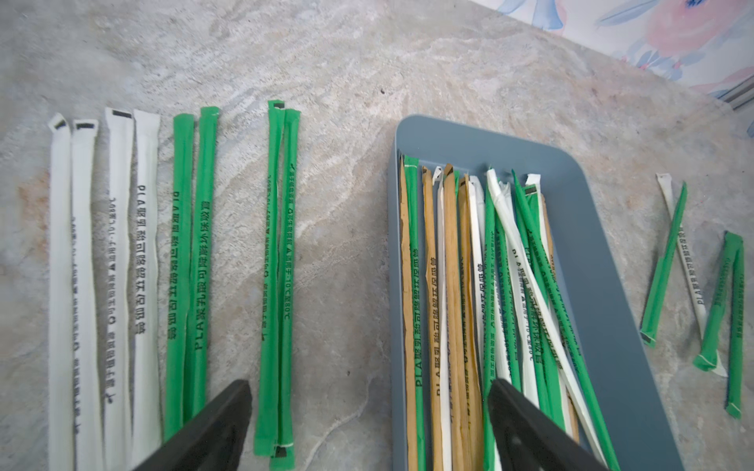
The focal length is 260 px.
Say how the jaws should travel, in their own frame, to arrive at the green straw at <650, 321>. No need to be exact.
Right: 27 cm, down: 9 cm and forward: 13 cm
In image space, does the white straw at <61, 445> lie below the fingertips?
Yep
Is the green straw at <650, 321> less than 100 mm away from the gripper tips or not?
Nope
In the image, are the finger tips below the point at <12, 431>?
Nope
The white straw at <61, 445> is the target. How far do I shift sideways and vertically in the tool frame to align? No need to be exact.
Left: 15 cm and down: 5 cm
